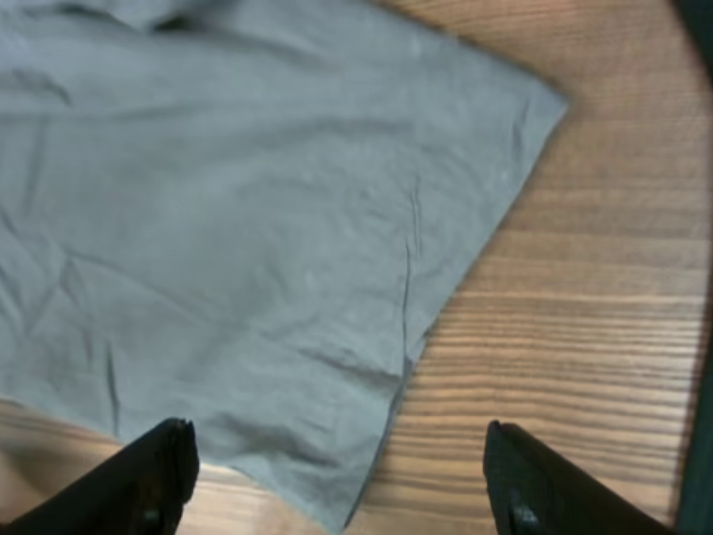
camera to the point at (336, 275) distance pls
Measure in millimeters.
259 mm.
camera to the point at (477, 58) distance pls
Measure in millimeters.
207 mm.
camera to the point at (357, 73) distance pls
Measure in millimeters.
221 mm.
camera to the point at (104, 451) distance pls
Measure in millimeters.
361 mm.
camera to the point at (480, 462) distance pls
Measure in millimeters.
277 mm.
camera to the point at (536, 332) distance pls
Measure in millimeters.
242 mm.
